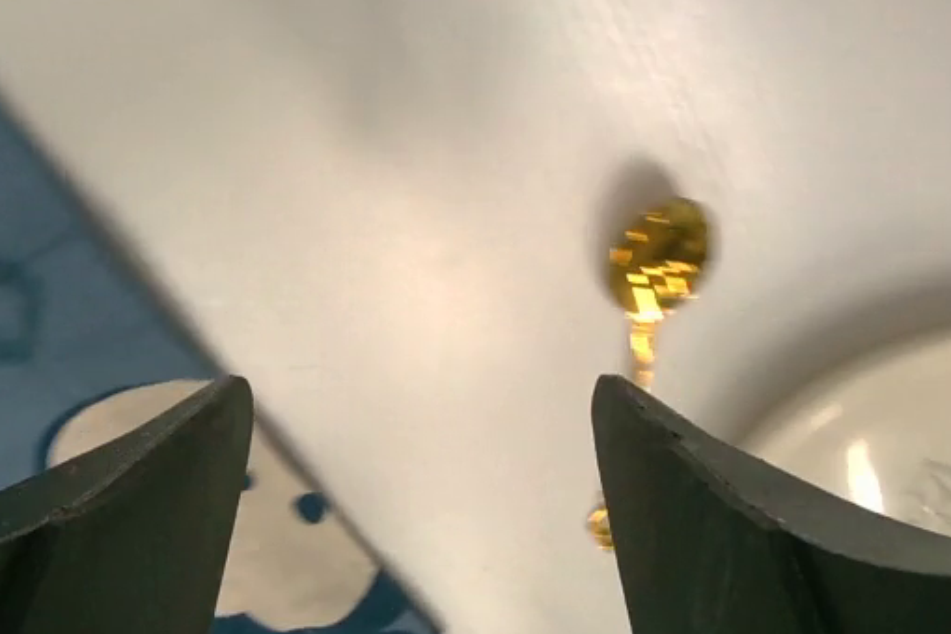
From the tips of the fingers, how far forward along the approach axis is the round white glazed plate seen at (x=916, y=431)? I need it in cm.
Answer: 5.6
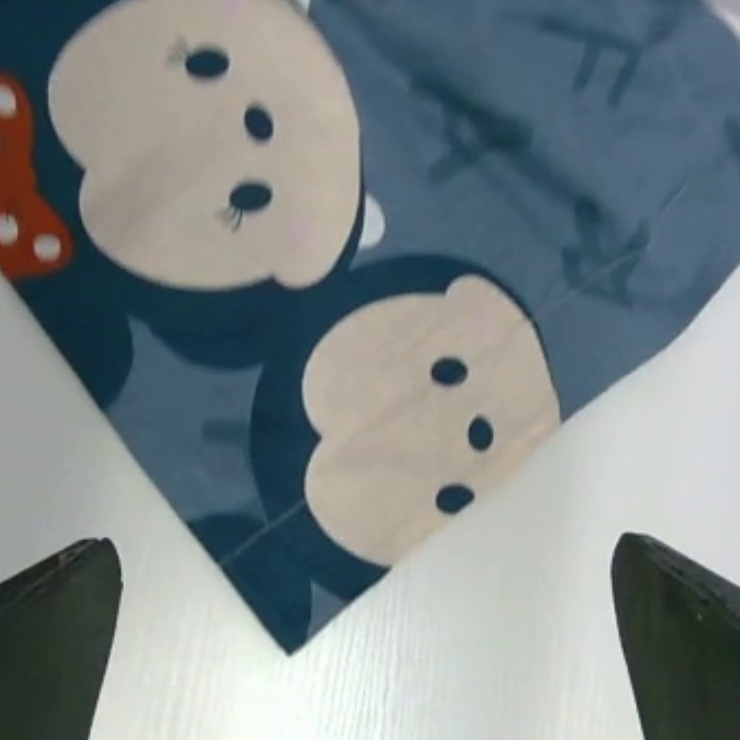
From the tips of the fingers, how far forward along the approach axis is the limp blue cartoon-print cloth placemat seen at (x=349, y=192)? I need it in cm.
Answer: 25.3
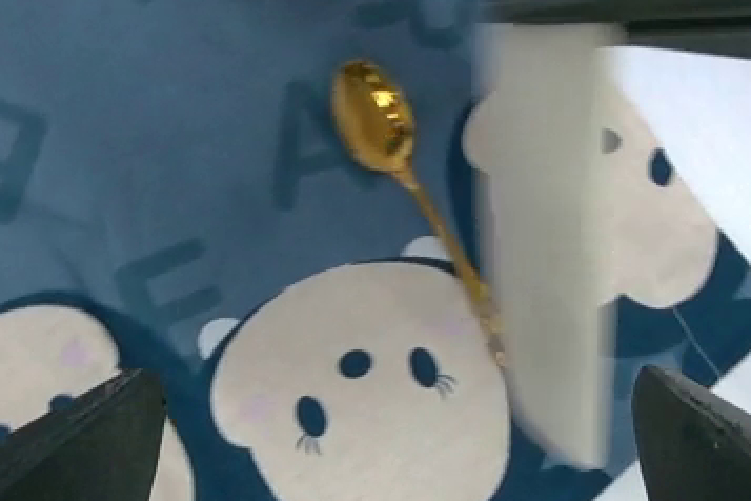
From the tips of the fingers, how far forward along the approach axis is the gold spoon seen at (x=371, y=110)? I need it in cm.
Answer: 21.9
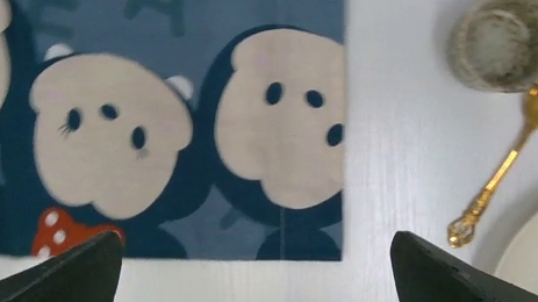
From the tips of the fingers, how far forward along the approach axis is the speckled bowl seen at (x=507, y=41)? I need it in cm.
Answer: 21.9
